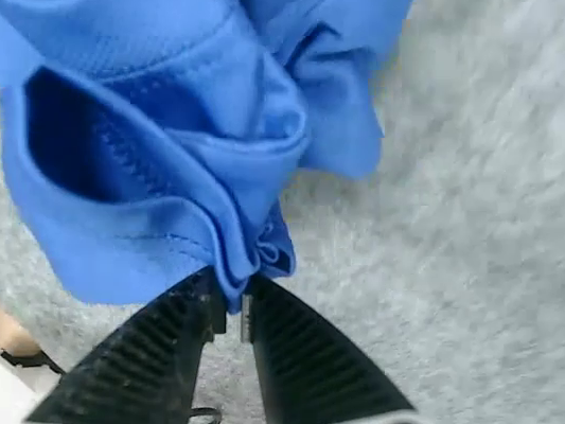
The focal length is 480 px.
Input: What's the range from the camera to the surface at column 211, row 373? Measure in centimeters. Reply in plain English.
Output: The photo places the surface at column 211, row 373 at a depth of 23.0 cm.
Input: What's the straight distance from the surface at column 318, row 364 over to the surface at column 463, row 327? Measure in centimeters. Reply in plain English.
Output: A straight line from the surface at column 318, row 364 to the surface at column 463, row 327 would be 12.6 cm long.
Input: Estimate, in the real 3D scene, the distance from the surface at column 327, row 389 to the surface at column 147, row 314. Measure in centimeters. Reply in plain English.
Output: The distance separating the surface at column 327, row 389 and the surface at column 147, row 314 is roughly 4.5 cm.
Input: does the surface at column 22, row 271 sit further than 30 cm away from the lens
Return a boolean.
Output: false
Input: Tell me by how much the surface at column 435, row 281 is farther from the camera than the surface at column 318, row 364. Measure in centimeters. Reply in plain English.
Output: Compared with the surface at column 318, row 364, the surface at column 435, row 281 is farther from the lens by 9.5 cm.
